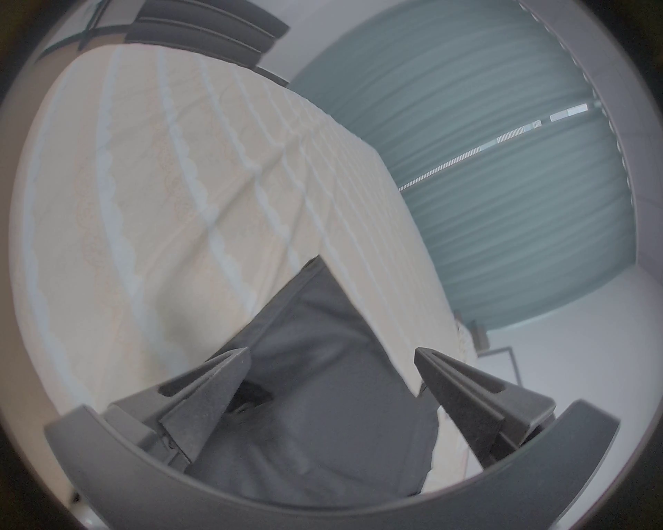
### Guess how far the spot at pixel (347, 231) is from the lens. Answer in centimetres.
32.2 centimetres, roughly.

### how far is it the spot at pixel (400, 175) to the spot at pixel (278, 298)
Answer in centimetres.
Somewhere around 154.8 centimetres.

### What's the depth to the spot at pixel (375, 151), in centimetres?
108.8 centimetres.

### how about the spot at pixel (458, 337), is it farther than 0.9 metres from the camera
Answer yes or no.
yes

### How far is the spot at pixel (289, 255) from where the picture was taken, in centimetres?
The spot at pixel (289, 255) sits about 19.8 centimetres away.

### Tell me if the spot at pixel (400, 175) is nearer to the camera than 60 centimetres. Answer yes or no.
no

